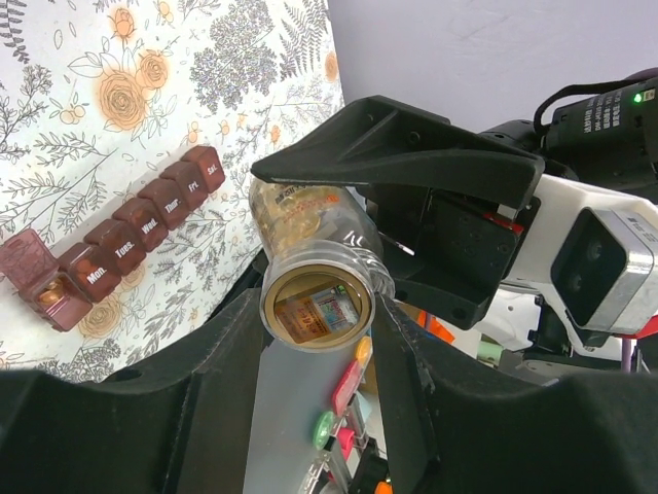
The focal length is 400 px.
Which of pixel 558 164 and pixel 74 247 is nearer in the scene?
pixel 558 164

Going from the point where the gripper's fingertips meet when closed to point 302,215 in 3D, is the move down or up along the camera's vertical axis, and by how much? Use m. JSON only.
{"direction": "up", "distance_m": 0.032}

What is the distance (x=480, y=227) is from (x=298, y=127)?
394 millimetres

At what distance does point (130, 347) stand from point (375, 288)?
0.960ft

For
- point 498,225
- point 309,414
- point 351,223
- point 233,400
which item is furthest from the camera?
point 309,414

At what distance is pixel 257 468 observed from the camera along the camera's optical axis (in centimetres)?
61.2

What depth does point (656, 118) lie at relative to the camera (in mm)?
196

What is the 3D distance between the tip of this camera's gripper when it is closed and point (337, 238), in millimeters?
26

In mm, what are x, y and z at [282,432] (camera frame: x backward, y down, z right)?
(-667, 302, -64)

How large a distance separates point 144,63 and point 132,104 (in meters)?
0.036

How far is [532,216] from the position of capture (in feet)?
0.634

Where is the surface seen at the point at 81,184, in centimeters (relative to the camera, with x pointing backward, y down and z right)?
(-29.6, -4.9, -17.7)

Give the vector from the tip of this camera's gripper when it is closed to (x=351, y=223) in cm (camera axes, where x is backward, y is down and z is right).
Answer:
(-1.6, -2.9, 1.4)

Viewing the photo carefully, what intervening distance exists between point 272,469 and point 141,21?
0.646 meters

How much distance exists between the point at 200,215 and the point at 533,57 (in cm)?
48.9

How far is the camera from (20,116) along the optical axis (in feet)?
0.831

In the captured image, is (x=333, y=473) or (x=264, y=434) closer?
(x=264, y=434)

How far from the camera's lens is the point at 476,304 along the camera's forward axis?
0.682 feet

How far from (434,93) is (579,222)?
518 mm

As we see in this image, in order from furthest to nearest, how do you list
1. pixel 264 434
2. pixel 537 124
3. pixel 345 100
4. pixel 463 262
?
pixel 345 100 → pixel 264 434 → pixel 537 124 → pixel 463 262

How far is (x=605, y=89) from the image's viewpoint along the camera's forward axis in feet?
0.778

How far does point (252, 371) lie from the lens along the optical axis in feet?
0.407

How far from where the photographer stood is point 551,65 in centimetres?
54.1

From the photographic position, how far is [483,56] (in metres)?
0.568

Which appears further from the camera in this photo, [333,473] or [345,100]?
[333,473]

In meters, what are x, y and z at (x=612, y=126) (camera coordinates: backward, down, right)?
(-0.210, -0.066, 0.154)

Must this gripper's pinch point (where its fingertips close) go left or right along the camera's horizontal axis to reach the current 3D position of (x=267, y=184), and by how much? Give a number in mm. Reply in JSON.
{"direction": "left", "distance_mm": 24}
